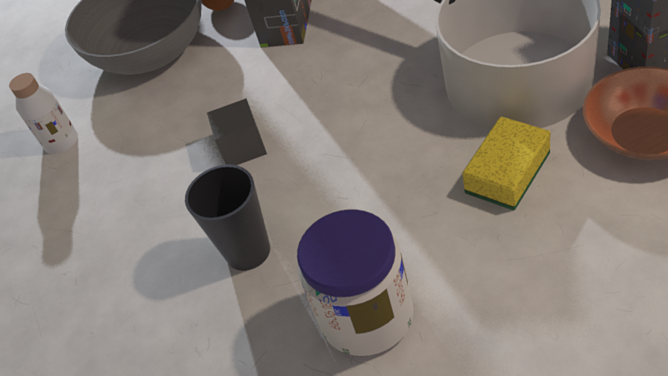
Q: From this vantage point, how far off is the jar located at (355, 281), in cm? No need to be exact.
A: 63 centimeters
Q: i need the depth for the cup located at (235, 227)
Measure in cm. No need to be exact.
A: 74 centimeters
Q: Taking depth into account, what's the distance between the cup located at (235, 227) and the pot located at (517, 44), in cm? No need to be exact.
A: 42 centimeters
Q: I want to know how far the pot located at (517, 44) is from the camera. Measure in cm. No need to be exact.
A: 93 centimeters
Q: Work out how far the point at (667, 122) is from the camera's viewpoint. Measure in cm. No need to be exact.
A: 81 centimeters
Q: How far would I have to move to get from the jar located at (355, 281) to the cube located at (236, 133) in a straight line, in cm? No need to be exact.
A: 30 centimeters
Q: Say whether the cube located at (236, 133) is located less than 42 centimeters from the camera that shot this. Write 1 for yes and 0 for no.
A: 0
